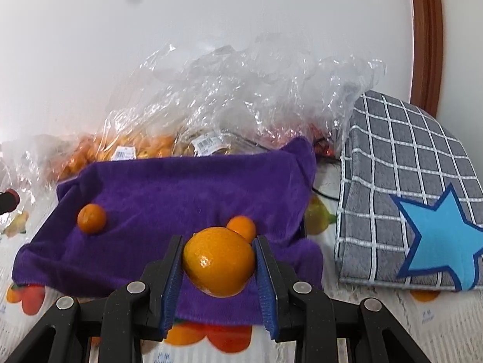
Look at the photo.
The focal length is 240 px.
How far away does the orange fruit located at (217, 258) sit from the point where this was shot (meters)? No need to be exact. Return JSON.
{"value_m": 0.10}
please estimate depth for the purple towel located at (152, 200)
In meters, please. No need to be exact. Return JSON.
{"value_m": 0.33}
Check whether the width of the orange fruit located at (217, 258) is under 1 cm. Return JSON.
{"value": false}
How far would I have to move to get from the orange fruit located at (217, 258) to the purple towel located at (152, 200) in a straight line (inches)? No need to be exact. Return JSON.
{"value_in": 10}
